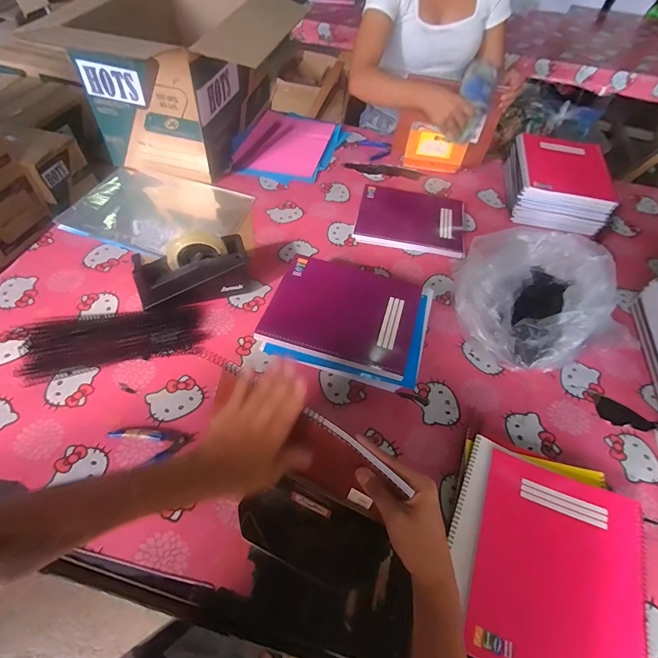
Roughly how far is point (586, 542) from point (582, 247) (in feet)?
1.665

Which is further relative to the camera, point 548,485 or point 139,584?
point 548,485

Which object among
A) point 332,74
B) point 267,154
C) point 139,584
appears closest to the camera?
point 139,584

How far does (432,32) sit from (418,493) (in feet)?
4.055

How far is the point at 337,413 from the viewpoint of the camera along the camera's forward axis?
64.6cm

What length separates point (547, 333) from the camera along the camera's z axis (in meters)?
0.725

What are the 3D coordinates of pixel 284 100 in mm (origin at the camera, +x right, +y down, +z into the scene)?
(-261, -1347, 2339)

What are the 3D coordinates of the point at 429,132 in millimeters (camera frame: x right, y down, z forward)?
(270, -529, 1067)

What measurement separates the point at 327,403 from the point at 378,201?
582 millimetres

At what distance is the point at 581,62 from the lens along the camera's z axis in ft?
6.015

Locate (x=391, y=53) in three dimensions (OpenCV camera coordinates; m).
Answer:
(0.178, -0.783, 1.129)

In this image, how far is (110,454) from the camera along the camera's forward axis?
1.929ft

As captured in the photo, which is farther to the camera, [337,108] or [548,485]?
[337,108]

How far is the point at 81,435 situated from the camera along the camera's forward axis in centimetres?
60.3

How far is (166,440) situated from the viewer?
59.8 cm

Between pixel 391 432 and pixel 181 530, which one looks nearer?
pixel 181 530

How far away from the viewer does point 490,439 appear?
599 mm

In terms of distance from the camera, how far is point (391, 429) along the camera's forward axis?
2.095 feet

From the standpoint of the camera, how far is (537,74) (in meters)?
1.802

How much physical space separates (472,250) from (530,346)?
202 millimetres

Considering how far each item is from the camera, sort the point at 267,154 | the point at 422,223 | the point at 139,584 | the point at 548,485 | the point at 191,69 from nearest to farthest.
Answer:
the point at 139,584 → the point at 548,485 → the point at 191,69 → the point at 422,223 → the point at 267,154

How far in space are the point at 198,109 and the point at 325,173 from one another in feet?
1.144

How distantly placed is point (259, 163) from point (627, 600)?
3.665 feet
